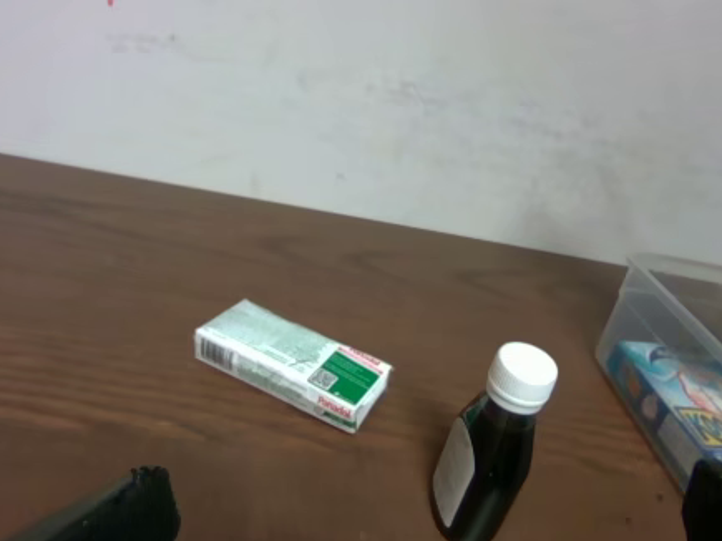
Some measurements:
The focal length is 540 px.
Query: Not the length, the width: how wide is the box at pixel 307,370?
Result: Roughly 4.9 centimeters
